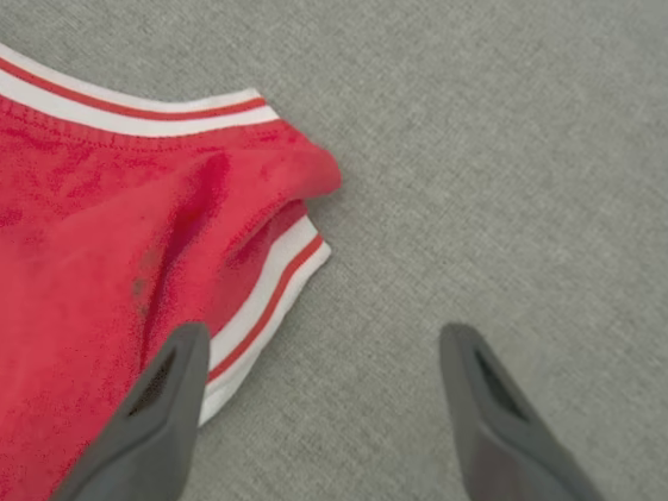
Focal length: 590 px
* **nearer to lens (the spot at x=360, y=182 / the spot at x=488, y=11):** spot at x=360, y=182
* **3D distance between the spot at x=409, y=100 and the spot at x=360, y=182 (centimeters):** 3.9
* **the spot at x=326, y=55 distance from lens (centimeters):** 22.8
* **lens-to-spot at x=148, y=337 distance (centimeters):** 18.5
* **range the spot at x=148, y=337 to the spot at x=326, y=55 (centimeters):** 12.5
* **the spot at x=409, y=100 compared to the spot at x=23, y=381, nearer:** spot at x=23, y=381
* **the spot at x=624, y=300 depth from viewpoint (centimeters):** 20.9
